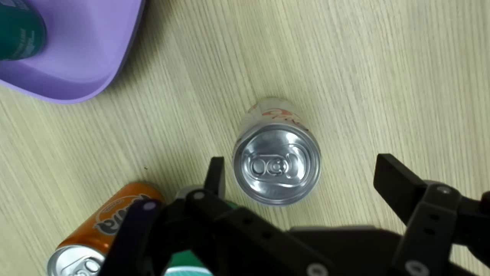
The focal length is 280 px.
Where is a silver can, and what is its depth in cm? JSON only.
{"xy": [276, 150], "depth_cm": 16.6}
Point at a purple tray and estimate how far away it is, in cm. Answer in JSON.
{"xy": [63, 76], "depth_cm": 26.9}
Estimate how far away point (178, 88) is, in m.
0.270
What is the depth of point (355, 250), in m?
0.086
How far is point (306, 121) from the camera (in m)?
0.269
